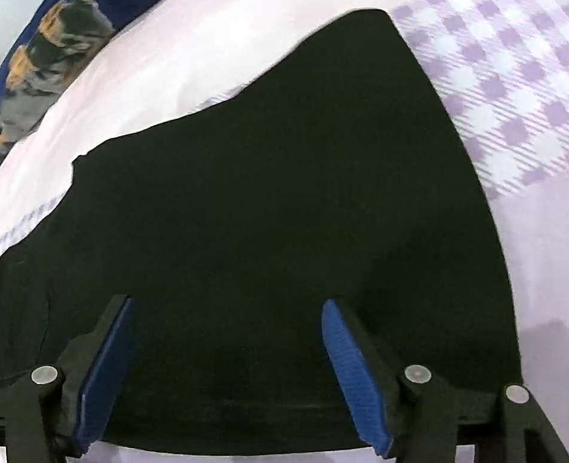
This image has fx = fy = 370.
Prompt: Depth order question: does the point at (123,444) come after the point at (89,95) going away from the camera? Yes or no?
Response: no

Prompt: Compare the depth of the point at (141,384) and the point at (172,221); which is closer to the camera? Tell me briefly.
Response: I'd say the point at (141,384).

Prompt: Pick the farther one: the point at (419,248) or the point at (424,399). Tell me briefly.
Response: I'd go with the point at (419,248).

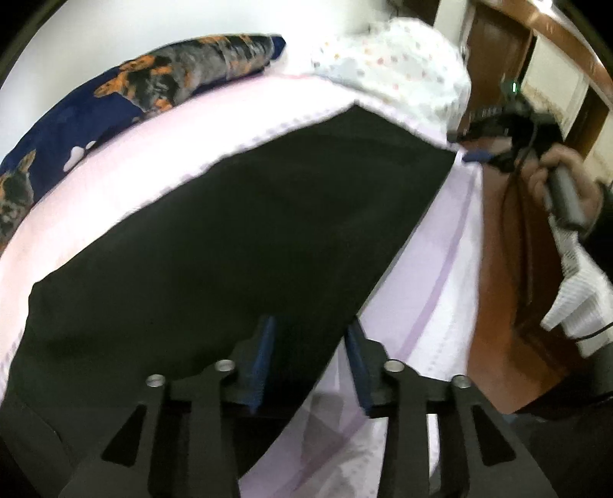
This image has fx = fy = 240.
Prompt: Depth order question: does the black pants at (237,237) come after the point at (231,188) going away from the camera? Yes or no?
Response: no

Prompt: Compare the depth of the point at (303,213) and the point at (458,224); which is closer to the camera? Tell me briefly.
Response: I'd say the point at (303,213).

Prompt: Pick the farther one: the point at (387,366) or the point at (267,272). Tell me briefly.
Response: I'd go with the point at (267,272).

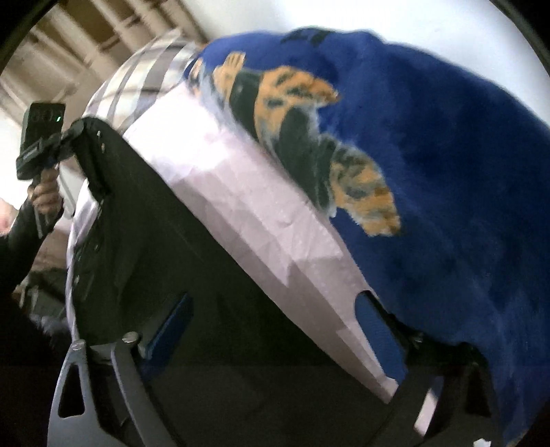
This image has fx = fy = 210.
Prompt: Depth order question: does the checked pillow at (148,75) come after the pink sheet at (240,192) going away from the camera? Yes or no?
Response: yes

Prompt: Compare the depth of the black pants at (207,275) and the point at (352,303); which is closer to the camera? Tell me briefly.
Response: I'd say the point at (352,303).

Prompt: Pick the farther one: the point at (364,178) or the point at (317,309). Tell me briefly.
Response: I'd go with the point at (317,309).

